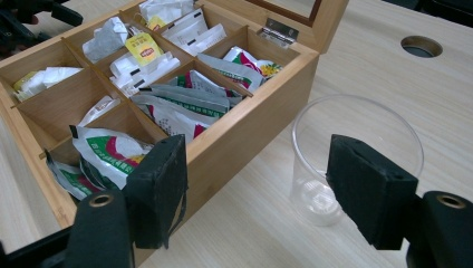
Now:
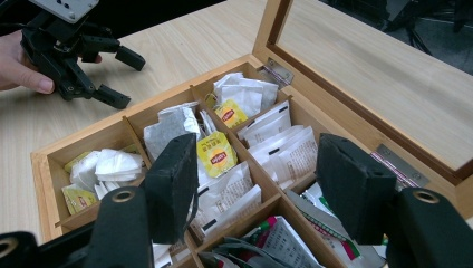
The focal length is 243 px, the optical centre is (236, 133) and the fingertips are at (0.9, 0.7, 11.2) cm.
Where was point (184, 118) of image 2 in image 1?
[113, 25]
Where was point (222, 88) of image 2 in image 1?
[147, 8]
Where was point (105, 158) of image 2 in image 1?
[50, 71]
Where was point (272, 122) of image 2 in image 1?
[190, 26]
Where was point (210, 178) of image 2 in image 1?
[141, 66]
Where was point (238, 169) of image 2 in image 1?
[164, 57]
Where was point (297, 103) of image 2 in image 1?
[208, 8]
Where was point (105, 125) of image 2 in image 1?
[45, 45]
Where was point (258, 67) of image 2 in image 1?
out of view
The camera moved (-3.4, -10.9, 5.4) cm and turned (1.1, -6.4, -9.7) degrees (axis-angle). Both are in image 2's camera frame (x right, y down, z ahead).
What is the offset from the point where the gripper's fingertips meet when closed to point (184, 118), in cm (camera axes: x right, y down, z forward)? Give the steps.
In image 1: (113, 25)
Lens distortion: small
Corrected for the turn = (113, 25) rotated by (-1.1, 6.4, 9.7) degrees = (164, 19)
Shift in y = 19 − 118 = -99 px
Pixels from centre = 19 − 133 = -114 px
Depth = (focal length × move down − pixels from centre × move ahead) / shift = (243 × (-10.9) − (-114) × 5.4) / (-99) = (-2648.7 − (-615.6)) / (-99) = -2033.1 / (-99) = 20.5 cm
Right of the camera = (x − centre x) × depth / focal length = (184 − 236) × 20.5 / 243 = -4.4 cm
Down from the camera = (y − centre y) × depth / focal length = (118 − 133) × 20.5 / 243 = -1.3 cm
Offset = (right, down, depth) − fingertips = (-4.4, -1.3, 20.5) − (0.9, 0.7, 11.2) = (-5.3, -2.0, 9.3) cm
If I closed now, would that point be between the fingertips? no
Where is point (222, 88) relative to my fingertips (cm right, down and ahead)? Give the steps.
In image 1: (147, 8)
Lens distortion: small
Corrected for the turn = (147, 8) rotated by (-1.1, 6.4, 9.7) degrees = (198, 7)
Shift in y = 7 − 88 = -81 px
Pixels from centre = 7 − 133 = -126 px
Depth = (focal length × move down − pixels from centre × move ahead) / shift = (243 × (-10.9) − (-126) × 5.4) / (-81) = (-2648.7 − (-680.4)) / (-81) = -1968.3 / (-81) = 24.3 cm
Right of the camera = (x − centre x) × depth / focal length = (222 − 236) × 24.3 / 243 = -1.4 cm
Down from the camera = (y − centre y) × depth / focal length = (88 − 133) × 24.3 / 243 = -4.5 cm
Offset = (right, down, depth) − fingertips = (-1.4, -4.5, 24.3) − (0.9, 0.7, 11.2) = (-2.3, -5.2, 13.1) cm
If I closed now, would that point be between the fingertips? no
